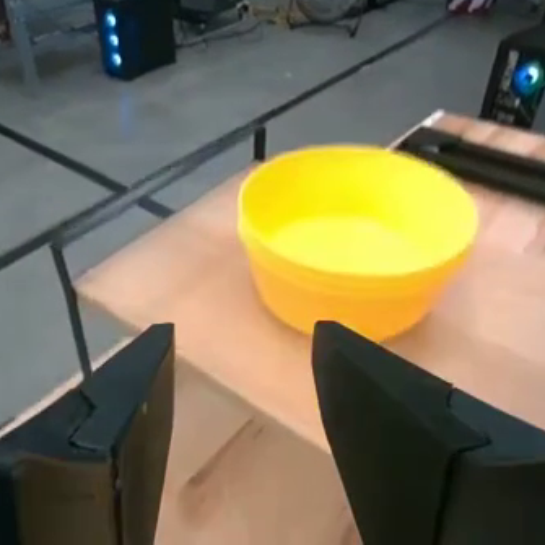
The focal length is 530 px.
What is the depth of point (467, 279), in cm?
30.7
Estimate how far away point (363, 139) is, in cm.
257.1
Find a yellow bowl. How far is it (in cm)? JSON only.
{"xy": [357, 222], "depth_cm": 32.2}
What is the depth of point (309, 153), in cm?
31.2
